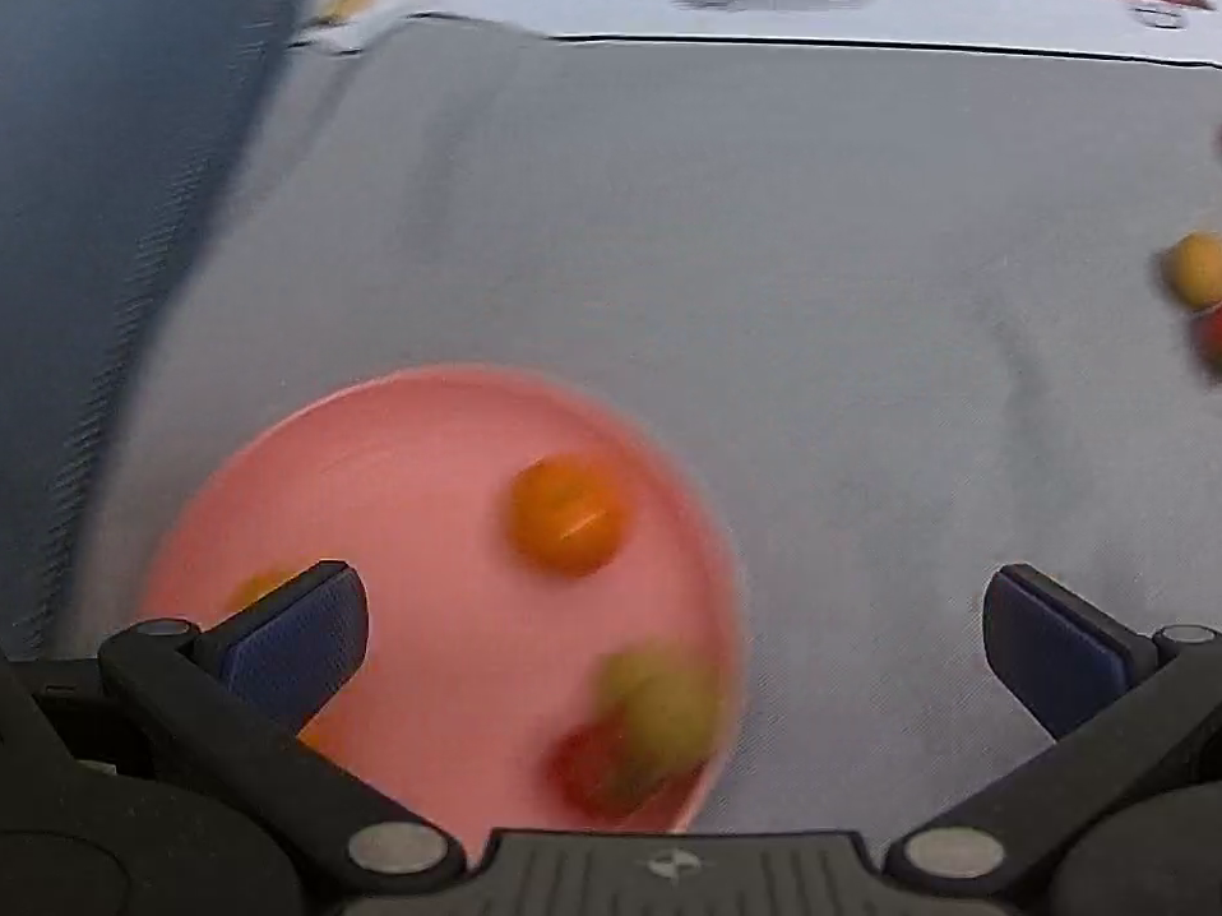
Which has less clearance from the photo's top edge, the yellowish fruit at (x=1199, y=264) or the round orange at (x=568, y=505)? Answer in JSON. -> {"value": "the yellowish fruit"}
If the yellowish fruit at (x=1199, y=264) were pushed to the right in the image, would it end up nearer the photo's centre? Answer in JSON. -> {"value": "no"}
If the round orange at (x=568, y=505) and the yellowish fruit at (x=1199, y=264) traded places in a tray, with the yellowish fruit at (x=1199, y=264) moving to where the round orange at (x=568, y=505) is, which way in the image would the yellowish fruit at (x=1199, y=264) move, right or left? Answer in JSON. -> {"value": "left"}
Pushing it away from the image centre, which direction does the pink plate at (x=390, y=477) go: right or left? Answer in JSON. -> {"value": "left"}
